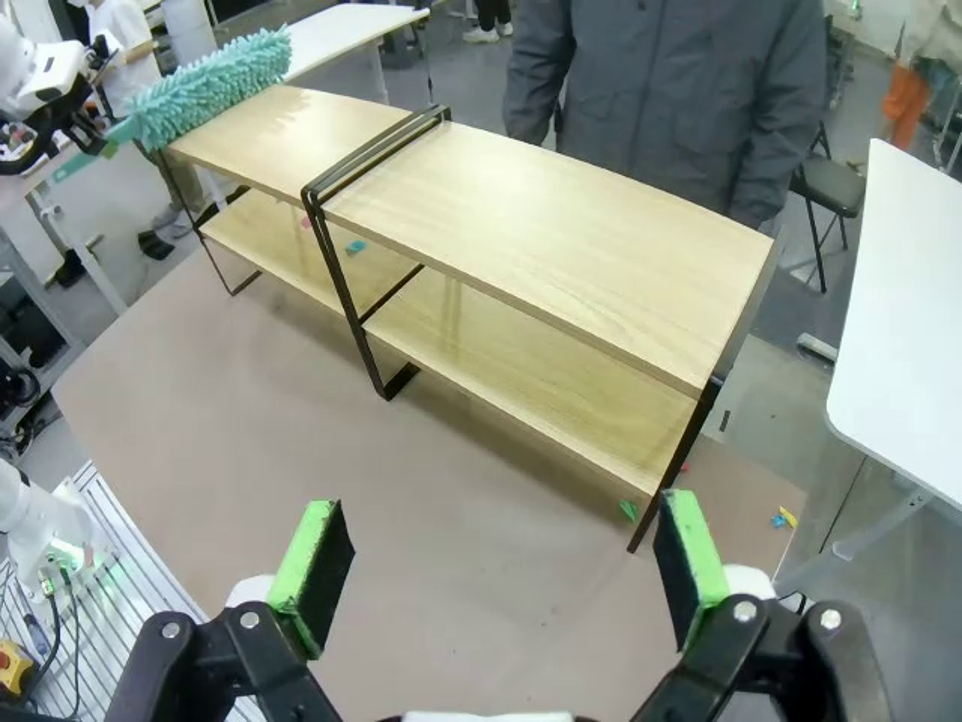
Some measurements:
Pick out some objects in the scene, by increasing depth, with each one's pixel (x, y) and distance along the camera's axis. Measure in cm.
- white table: [895, 396]; 70.9 cm
- black folding chair: [827, 182]; 180.7 cm
- white table: [328, 35]; 187.9 cm

